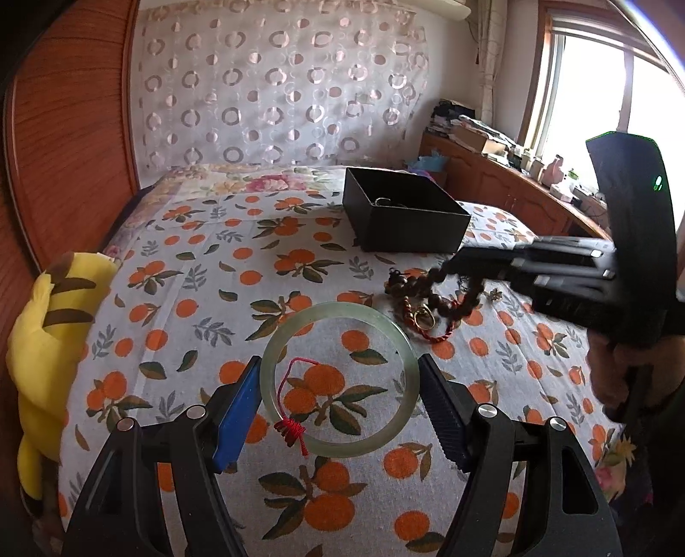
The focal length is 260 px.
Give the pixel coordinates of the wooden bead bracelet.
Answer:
[446, 294]

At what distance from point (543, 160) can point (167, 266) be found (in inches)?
88.15

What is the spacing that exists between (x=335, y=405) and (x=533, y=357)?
0.20 metres

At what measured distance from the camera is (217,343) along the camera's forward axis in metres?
0.18

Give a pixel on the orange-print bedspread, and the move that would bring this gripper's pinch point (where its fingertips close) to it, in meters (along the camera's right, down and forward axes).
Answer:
(206, 274), offset (-0.132, -0.052, 0.102)

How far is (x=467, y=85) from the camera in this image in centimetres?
160.6

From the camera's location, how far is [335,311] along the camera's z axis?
0.13 m

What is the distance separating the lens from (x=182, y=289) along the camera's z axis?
0.21 meters

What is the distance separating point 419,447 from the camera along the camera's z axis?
0.14 m

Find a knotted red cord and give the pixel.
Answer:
(291,423)

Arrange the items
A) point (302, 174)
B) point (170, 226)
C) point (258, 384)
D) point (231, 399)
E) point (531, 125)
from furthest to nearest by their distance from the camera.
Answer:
point (531, 125), point (302, 174), point (170, 226), point (258, 384), point (231, 399)

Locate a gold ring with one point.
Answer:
(423, 315)

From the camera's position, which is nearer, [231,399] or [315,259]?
[231,399]

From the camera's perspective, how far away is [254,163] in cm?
184.4

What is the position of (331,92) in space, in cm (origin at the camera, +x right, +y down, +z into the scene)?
(-8.1, -152.2, 158.9)

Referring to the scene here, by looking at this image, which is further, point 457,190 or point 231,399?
point 457,190

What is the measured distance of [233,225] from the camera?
0.987 feet

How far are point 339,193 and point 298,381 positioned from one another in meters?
0.32

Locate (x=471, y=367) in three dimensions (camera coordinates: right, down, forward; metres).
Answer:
(0.106, 0.062, 0.190)

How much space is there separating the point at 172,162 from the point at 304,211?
202.6 centimetres

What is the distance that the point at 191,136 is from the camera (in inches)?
59.86

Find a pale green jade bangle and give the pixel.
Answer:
[340,380]
